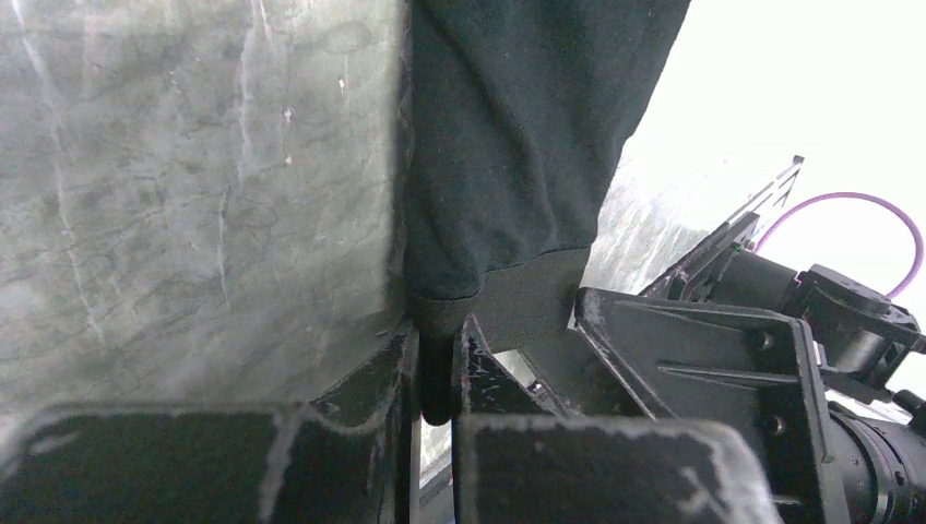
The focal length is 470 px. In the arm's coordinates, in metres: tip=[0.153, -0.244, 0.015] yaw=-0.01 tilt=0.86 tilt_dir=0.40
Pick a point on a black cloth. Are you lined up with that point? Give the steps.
Black cloth: pixel (535, 71)
Going straight down, the gripper lands at: (423, 308)
Error right in the image ≈ 0.031 m
Error up in the image ≈ 0.070 m
Image right, in the arm's axes = (cos(yaw), sin(yaw)) = (cos(-0.01), sin(-0.01)) = (1.000, -0.010)
Image up, in the arm's axes = (-sin(yaw), cos(yaw)) = (0.010, 1.000)
Move = error right * image right + error up * image up = 0.031 * (1.000, -0.010) + 0.070 * (0.010, 1.000) = (0.032, 0.070) m
Target = tip + move = (0.153, -0.244) + (0.032, 0.070) = (0.185, -0.174) m
Length of the move = sqrt(0.032^2 + 0.070^2) = 0.077 m
Lined up (within 0.02 m)? 0.077 >= 0.02, so no
